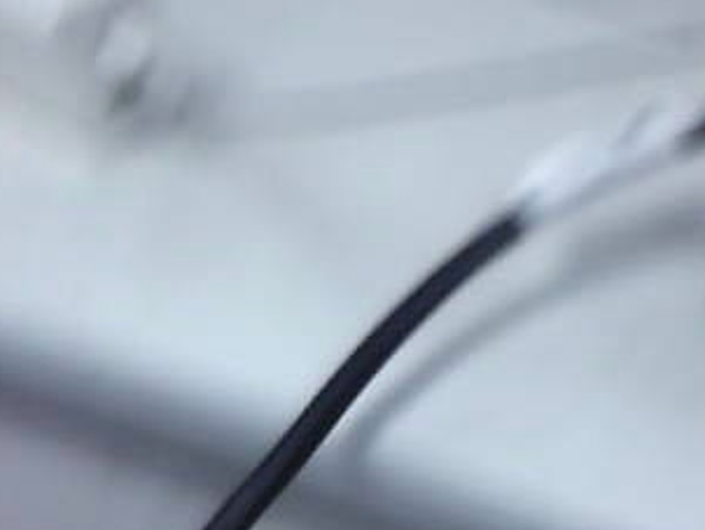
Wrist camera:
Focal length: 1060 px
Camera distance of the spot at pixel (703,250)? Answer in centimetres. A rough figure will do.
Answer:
About 23 cm
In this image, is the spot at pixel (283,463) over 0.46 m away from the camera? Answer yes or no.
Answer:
No
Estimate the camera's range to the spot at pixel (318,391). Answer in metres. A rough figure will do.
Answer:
About 0.22 m
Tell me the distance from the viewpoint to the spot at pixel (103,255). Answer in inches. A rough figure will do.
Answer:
About 11 in
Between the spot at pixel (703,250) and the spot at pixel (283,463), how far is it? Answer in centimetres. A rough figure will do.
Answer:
About 10 cm
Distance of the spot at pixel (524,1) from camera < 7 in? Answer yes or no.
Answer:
No
